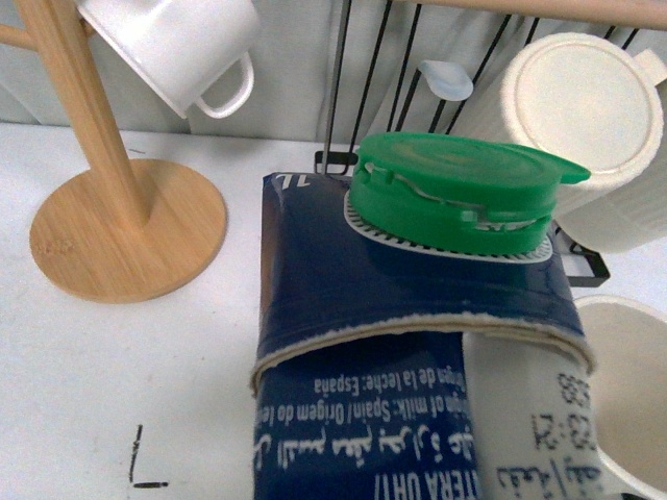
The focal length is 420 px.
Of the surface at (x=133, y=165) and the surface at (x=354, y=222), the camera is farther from the surface at (x=133, y=165).
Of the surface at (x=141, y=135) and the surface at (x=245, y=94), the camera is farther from the surface at (x=141, y=135).
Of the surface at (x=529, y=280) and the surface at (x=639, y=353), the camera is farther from the surface at (x=639, y=353).
